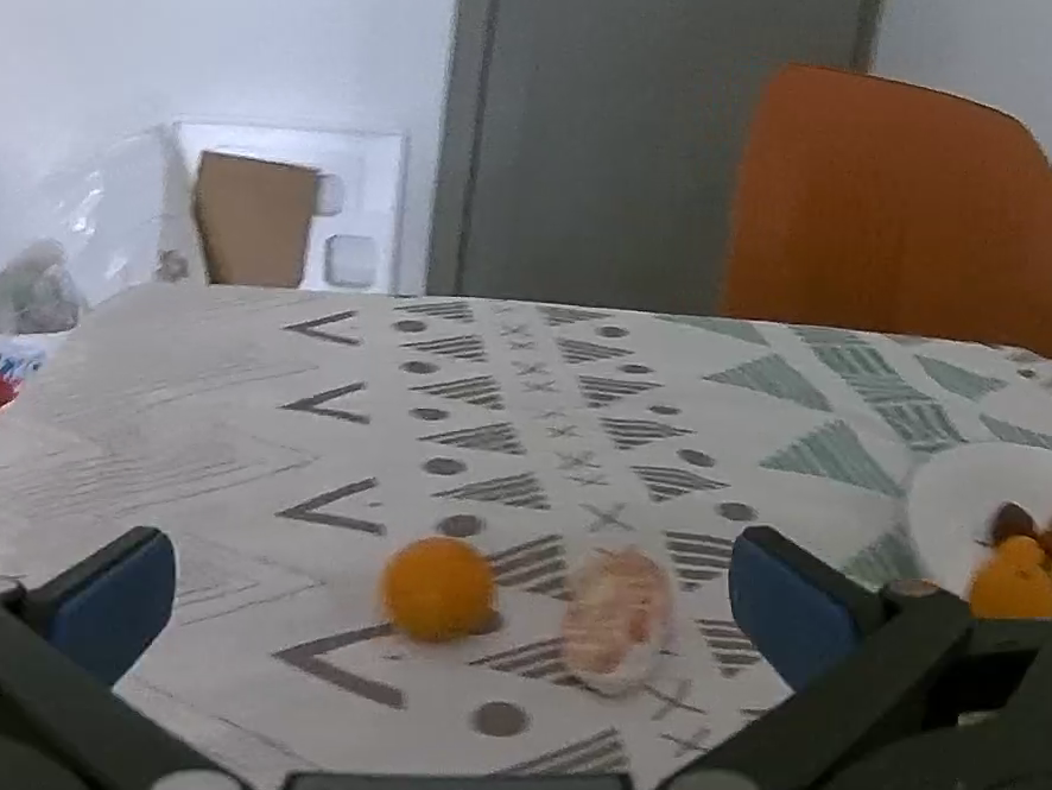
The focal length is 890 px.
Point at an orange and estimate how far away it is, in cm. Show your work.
Pixel: (436, 586)
Endpoints: (380, 588), (494, 588)
Size in the image = 494 − 380 = 114 px
Actual size ≈ 3.9 cm
Depth = focal length × actual size ÷ size in the image = 890 × 3.9 ÷ 114 = 30.4 cm
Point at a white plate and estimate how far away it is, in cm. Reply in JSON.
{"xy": [956, 495], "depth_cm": 36.8}
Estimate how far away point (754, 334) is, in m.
0.564
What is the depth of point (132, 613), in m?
0.118
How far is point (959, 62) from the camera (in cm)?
137.1
